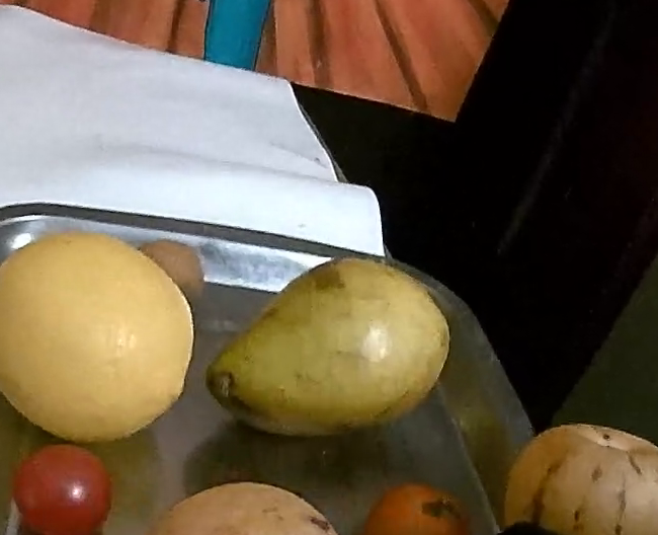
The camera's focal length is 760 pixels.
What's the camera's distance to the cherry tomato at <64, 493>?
I'd say 16.1 centimeters.

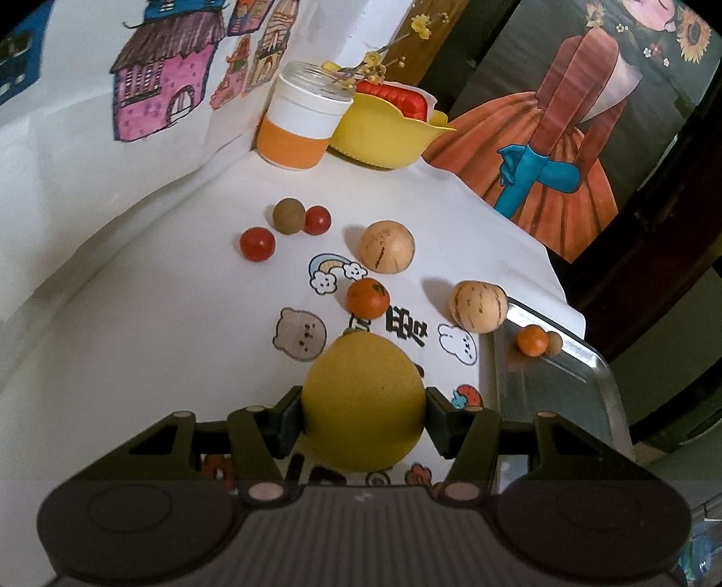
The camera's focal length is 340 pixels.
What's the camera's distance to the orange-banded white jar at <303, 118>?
I'd say 28.6 centimeters.

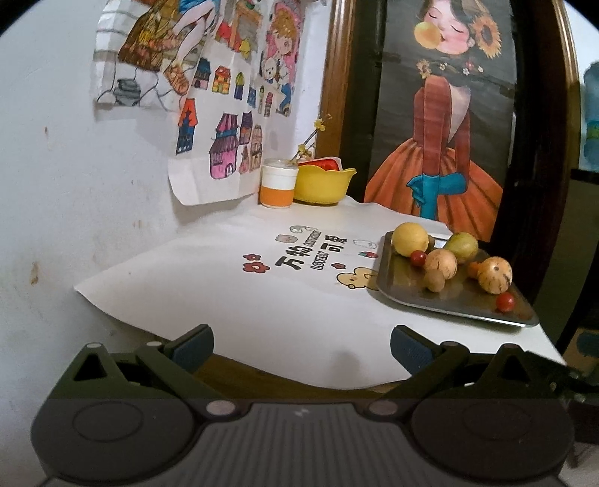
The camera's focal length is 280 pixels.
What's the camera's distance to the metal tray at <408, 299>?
I'd say 25.8 centimeters.

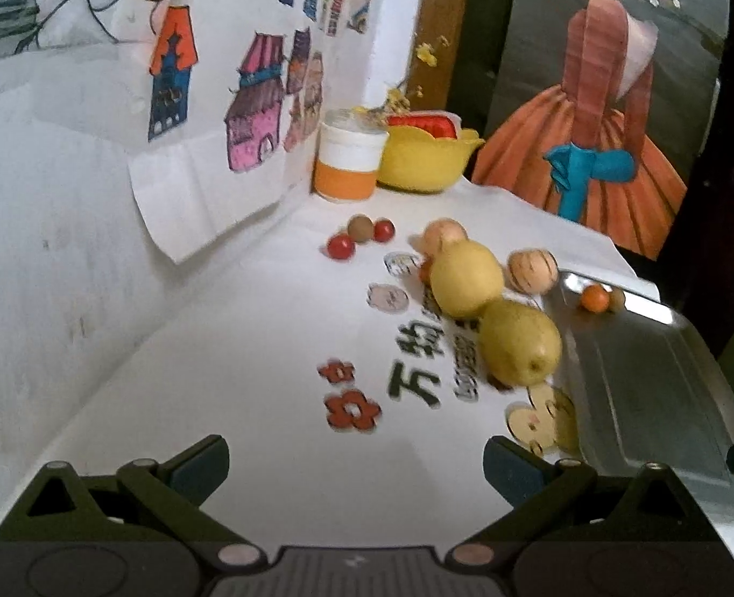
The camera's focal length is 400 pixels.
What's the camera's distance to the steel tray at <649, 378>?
I'd say 28.6 centimeters.

